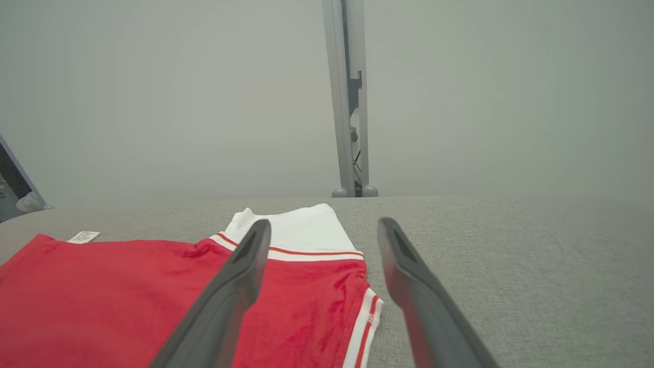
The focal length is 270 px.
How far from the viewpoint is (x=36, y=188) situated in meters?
0.796

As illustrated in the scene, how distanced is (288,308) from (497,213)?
253mm

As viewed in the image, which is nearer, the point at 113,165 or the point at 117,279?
the point at 117,279

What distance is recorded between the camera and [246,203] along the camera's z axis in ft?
1.284

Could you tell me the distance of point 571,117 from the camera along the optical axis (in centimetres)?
53.8

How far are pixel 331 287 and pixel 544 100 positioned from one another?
1.934 feet

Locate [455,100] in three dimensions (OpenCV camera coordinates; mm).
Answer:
(260, -169, 559)

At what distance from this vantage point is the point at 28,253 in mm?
297

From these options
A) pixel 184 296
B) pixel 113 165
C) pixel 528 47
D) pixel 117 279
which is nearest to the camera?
pixel 184 296

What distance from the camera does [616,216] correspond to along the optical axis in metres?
0.286

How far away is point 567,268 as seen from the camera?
0.710 feet

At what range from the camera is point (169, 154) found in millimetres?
689

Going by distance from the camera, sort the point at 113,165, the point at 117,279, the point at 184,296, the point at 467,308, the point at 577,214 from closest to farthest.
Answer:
the point at 467,308
the point at 184,296
the point at 117,279
the point at 577,214
the point at 113,165

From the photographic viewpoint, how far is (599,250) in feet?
0.767

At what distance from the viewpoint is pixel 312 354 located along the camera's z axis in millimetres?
152

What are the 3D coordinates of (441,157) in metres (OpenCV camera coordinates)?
(0.258, -0.058, 0.614)

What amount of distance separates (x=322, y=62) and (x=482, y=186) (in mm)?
453

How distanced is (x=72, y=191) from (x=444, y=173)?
1.073 meters

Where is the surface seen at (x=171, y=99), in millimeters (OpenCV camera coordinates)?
(-366, -198, 627)

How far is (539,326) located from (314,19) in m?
0.568

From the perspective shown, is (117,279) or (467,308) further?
(117,279)

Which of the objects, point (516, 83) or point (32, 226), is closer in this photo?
point (32, 226)

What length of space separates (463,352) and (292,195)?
2.164 ft
